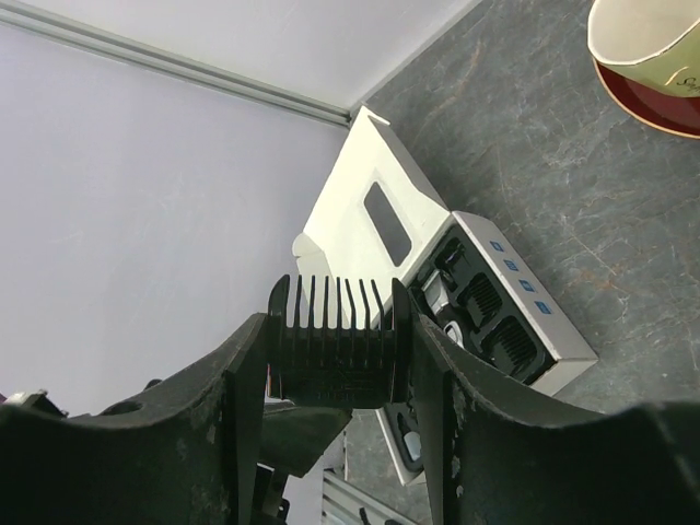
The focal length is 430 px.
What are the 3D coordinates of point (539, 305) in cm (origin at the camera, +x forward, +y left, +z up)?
(41.2, -18.6, -4.1)

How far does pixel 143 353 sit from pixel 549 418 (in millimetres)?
737

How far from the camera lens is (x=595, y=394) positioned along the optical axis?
1.285ft

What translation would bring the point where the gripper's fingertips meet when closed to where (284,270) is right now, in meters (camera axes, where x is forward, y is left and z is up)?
(0.684, 0.120, 0.007)

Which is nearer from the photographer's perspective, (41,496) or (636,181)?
(41,496)

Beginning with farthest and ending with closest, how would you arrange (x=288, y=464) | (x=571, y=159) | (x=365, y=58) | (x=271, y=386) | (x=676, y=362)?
1. (x=365, y=58)
2. (x=571, y=159)
3. (x=676, y=362)
4. (x=288, y=464)
5. (x=271, y=386)

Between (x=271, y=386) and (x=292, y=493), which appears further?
(x=292, y=493)

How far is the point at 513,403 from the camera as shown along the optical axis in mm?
73

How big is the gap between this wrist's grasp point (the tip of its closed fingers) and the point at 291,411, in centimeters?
7.2

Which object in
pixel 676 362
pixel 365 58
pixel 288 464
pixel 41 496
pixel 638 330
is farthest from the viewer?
pixel 365 58

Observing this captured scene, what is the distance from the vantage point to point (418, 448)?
0.518m

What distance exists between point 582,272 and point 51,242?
72.3 cm

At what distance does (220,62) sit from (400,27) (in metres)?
0.337

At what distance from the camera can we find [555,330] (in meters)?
0.391

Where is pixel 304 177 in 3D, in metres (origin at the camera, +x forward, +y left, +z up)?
(0.882, 0.089, 0.176)

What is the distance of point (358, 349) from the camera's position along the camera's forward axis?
142 millimetres

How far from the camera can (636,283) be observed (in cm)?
37.2

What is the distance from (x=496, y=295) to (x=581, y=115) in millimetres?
204

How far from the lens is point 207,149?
78.9 centimetres

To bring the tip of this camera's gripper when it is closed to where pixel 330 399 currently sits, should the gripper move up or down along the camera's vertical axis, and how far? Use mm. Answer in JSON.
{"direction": "down", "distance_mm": 25}

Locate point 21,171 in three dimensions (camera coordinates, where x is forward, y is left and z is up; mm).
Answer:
(643, 496, 140)

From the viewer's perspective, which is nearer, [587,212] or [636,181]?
[636,181]

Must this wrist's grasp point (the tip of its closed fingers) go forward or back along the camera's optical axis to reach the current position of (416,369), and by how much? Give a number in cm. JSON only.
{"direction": "back", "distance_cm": 2.5}

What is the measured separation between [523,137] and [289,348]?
45.4cm

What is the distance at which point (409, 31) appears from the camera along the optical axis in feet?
2.238

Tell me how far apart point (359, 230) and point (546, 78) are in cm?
32.6

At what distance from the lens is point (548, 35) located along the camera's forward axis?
0.479 m
